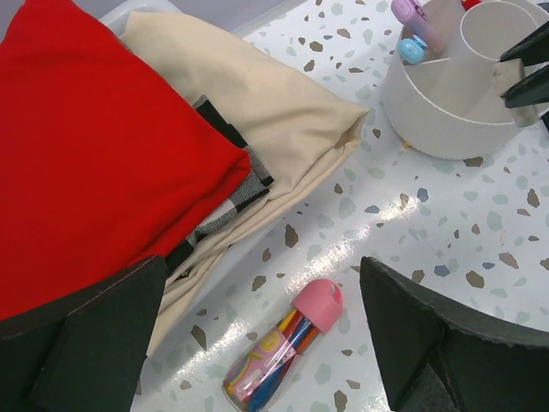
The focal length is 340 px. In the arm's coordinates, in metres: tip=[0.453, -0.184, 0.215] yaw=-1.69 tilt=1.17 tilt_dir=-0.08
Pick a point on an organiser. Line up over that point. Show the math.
Organiser: pixel (452, 103)
Where the gripper would land: (289, 295)
Offset right in the picture: about 0.160 m
Offset up in the picture: about 0.169 m
Picture right, in the arm's axes = (cos(yaw), sin(yaw)) = (cos(-1.69), sin(-1.69)) = (-0.119, -0.993)
Picture up, in the arm's axes = (-sin(yaw), cos(yaw)) = (0.993, -0.119)
Move = offset right * picture right + offset up * picture up = 0.160 * (-0.119, -0.993) + 0.169 * (0.993, -0.119) = (0.149, -0.179) m
New position = tip + move = (0.453, -0.184) + (0.149, -0.179) = (0.602, -0.363) m
Distance to move = sqrt(0.149^2 + (-0.179)^2) = 0.233 m
Lined up already (within 0.02 m)? 0.233 >= 0.02, so no
